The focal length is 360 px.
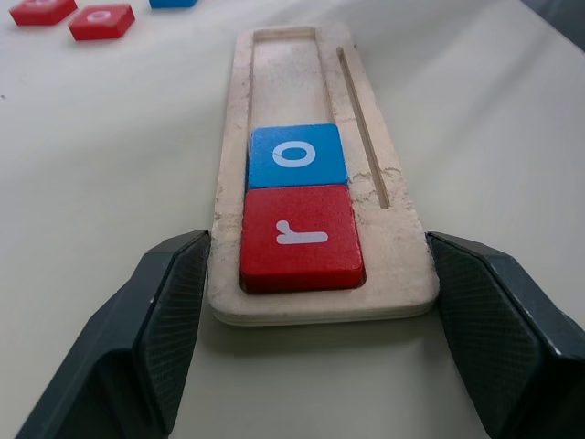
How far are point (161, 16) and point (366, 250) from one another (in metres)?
0.242

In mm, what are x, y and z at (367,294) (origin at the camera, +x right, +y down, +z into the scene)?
(18, 18, 89)

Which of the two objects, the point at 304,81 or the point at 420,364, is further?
the point at 304,81

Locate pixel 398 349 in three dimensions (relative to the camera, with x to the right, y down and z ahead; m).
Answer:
(0.027, 0.032, 0.091)

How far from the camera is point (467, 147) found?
13.7 centimetres

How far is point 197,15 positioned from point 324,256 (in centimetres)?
23.0

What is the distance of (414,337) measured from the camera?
0.092 metres

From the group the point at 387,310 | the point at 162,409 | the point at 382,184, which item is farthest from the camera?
the point at 382,184

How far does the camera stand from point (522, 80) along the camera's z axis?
0.165 meters

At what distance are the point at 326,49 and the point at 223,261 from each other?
0.430 ft

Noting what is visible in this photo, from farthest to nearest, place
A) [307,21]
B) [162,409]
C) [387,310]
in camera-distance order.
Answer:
[307,21], [387,310], [162,409]

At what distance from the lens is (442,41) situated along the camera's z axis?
0.648 feet

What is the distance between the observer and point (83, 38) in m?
0.226

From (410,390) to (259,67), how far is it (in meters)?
0.155

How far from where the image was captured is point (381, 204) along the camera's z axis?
0.112 metres

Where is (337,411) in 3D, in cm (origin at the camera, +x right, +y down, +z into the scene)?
(1.0, 4.5, 8.4)

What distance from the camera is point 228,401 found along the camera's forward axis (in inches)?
3.36

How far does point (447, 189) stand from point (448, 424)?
0.247 ft

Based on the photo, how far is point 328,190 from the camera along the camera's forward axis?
0.344 feet

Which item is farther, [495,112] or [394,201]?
[495,112]

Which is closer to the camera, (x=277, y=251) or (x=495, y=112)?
(x=277, y=251)

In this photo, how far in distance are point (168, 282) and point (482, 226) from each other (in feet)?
0.313

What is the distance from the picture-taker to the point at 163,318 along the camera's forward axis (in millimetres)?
65
